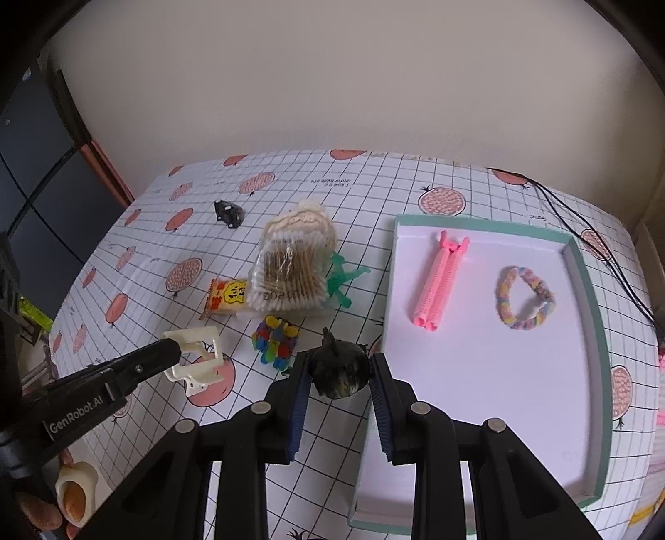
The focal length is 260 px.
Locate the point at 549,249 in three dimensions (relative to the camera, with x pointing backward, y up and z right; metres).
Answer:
(-0.229, 0.050, 0.270)

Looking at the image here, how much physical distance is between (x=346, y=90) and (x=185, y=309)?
0.43m

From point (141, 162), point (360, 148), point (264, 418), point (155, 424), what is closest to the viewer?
point (264, 418)

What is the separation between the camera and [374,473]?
163 millimetres

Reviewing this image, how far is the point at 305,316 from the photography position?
25.0 cm

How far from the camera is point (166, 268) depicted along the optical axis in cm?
35.7

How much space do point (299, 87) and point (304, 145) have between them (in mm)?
128

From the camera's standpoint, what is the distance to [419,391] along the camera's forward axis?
191 millimetres

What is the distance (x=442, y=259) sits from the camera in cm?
23.6

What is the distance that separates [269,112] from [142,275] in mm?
403

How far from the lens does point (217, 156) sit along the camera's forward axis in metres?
0.56

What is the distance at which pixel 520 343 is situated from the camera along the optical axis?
0.19 metres

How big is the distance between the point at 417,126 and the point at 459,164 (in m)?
0.10

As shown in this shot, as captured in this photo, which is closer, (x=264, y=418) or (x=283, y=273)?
(x=264, y=418)

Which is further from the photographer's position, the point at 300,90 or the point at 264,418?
the point at 300,90

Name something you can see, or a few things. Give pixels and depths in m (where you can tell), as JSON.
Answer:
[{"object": "black toy car", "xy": [228, 212], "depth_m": 0.353}, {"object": "pink clip", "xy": [438, 283], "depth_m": 0.226}, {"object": "yellow snack packet", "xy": [226, 296], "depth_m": 0.265}, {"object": "green-rimmed white tray", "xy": [582, 265]}, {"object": "cotton-swab bag", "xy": [291, 265], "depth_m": 0.226}, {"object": "pastel bracelet", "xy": [525, 296]}]

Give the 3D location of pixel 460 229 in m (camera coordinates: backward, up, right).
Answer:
(-0.262, 0.069, 0.147)

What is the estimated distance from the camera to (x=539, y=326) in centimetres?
18.9
